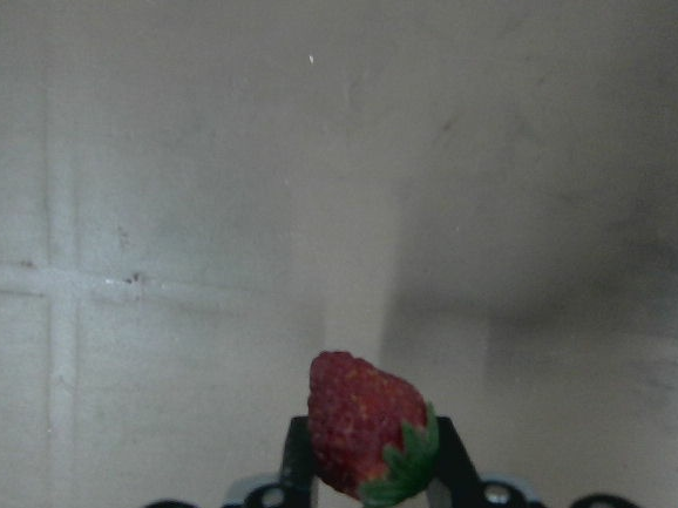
Prompt: Say how far pixel (224, 24) is from pixel (210, 398). Measure in centimeters.
Response: 13.1

Prompt: How far is pixel (427, 190) from where the picture was taken (centimeters)?
Response: 18.5

Prompt: Quick one: depth of pixel (415, 315) (centimeters)?
Response: 19.5

